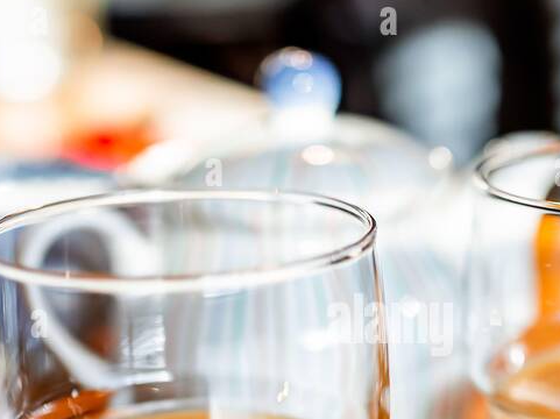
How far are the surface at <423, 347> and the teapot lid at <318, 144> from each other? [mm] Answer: 54 mm
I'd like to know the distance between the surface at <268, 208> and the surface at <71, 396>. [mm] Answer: 57 mm
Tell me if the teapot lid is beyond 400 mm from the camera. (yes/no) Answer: yes
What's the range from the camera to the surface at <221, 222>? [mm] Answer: 469 mm
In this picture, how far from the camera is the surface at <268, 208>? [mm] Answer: 460 mm
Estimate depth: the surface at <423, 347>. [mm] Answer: 512 mm
